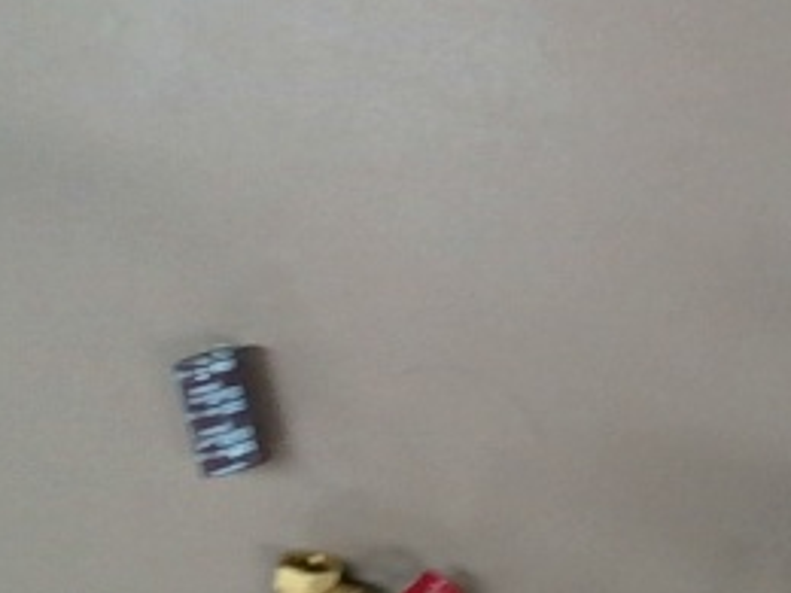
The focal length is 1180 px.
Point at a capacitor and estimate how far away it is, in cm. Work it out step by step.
Location: (223, 409)
Edge pixels: (212, 348), (228, 471)
Size in pixels = √((228 − 212)² + (471 − 348)²) = 124 px
Actual size ≈ 4.8 cm
Depth = focal length × actual size / size in pixels = 1180 × 4.8 / 124 = 45.7 cm
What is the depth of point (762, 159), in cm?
45.0
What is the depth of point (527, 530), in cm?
46.9
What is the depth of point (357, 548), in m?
0.476
